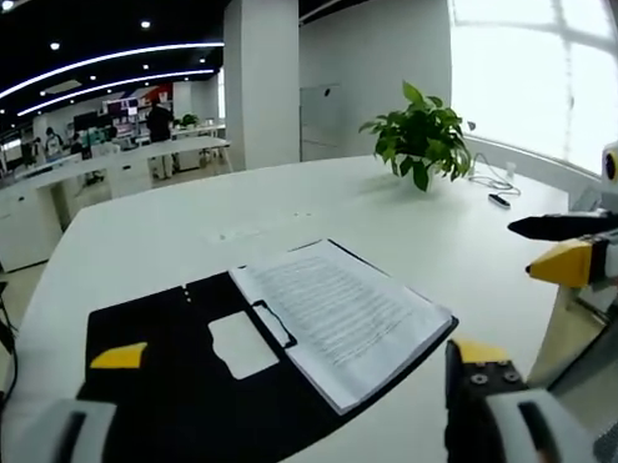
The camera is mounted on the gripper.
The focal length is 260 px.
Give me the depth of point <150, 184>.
1.99 m.

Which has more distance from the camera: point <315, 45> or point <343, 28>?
Point <315, 45>.

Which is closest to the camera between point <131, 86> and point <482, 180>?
Point <482, 180>.

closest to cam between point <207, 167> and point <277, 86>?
Point <277, 86>.

